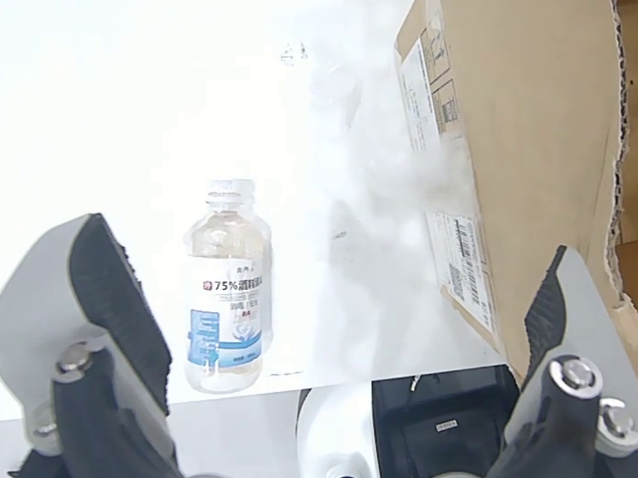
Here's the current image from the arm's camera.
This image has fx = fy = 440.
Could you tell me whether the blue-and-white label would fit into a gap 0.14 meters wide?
Yes.

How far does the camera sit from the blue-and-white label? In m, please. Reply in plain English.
It's about 0.350 meters away.

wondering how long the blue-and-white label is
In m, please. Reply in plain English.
I'd put the blue-and-white label at 0.090 meters.

